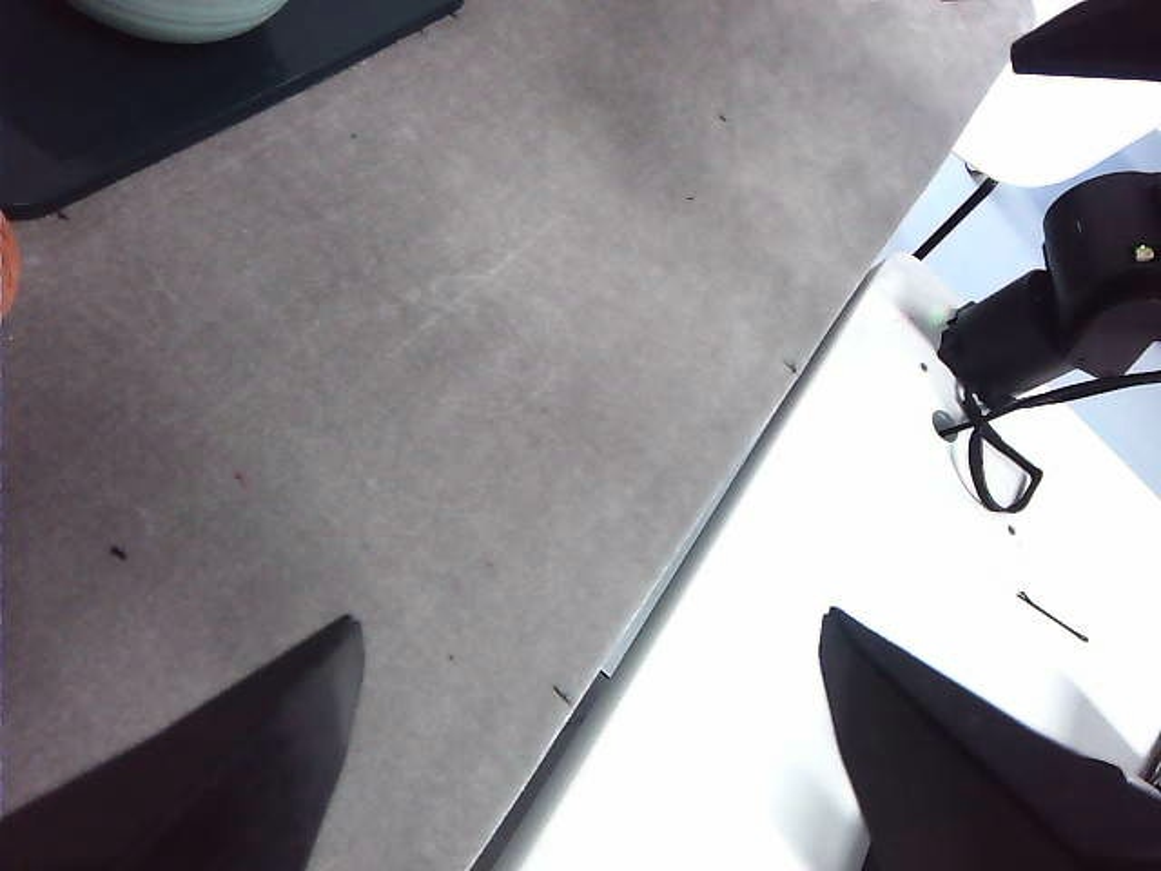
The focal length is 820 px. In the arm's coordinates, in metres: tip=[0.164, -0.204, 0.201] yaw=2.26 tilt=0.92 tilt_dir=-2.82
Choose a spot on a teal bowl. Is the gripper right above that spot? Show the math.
Teal bowl: pixel (200, 28)
Going straight down, the gripper lands at: (365, 764)
Gap right in the picture ≈ -0.099 m
Gap up in the picture ≈ 0.243 m
Picture right, in the arm's axes = (cos(yaw), sin(yaw)) = (cos(2.26), sin(2.26)) = (-0.636, 0.772)
Picture up, in the arm's axes = (-sin(yaw), cos(yaw)) = (-0.772, -0.636)
Move = gap right × picture right + gap up × picture up = -0.099 × (-0.636, 0.772) + 0.243 × (-0.772, -0.636) = (-0.125, -0.231) m
Target = tip + move = (0.164, -0.204) + (-0.125, -0.231) = (0.039, -0.435) m
Distance to move = √((-0.125)² + (-0.231)²) = 0.263 m
Lined up (within 0.02 m)? 0.263 ≥ 0.02, so no
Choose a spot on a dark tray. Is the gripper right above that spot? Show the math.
Dark tray: pixel (98, 104)
Going straight down, the gripper lands at: (365, 764)
Gap right in the picture ≈ -0.128 m
Gap up in the picture ≈ 0.219 m
Picture right, in the arm's axes = (cos(yaw), sin(yaw)) = (cos(2.26), sin(2.26)) = (-0.636, 0.772)
Picture up, in the arm's axes = (-sin(yaw), cos(yaw)) = (-0.772, -0.636)
Move = gap right × picture right + gap up × picture up = -0.128 × (-0.636, 0.772) + 0.219 × (-0.772, -0.636) = (-0.088, -0.238) m
Target = tip + move = (0.164, -0.204) + (-0.088, -0.238) = (0.076, -0.442) m
Distance to move = √((-0.088)² + (-0.238)²) = 0.254 m
Lined up (within 0.02 m)? 0.254 ≥ 0.02, so no
